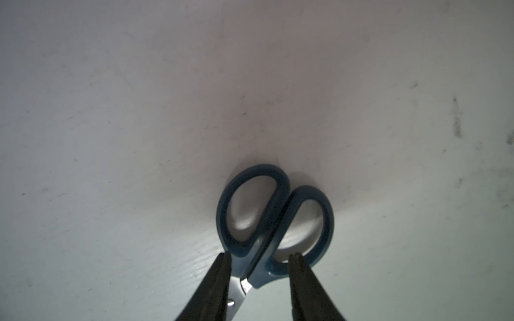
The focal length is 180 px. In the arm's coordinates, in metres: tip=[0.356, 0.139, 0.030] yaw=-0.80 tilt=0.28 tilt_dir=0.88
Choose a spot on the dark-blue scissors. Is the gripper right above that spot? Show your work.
Dark-blue scissors: pixel (275, 208)
Spot straight below the gripper: (258, 244)
Gap right in the picture: about 0.010 m
Gap up in the picture: about 0.022 m
Picture right, in the arm's axes = (cos(yaw), sin(yaw)) = (cos(-0.80), sin(-0.80)) = (0.697, -0.717)
Picture up, in the arm's axes = (-sin(yaw), cos(yaw)) = (0.717, 0.697)
Move = gap right * picture right + gap up * picture up = 0.010 * (0.697, -0.717) + 0.022 * (0.717, 0.697) = (0.023, 0.008) m
Goal = tip + move = (0.356, 0.139) + (0.023, 0.008) = (0.379, 0.147) m
Distance to move = sqrt(0.023^2 + 0.008^2) = 0.024 m
Lined up (within 0.02 m)? 0.024 >= 0.02, so no
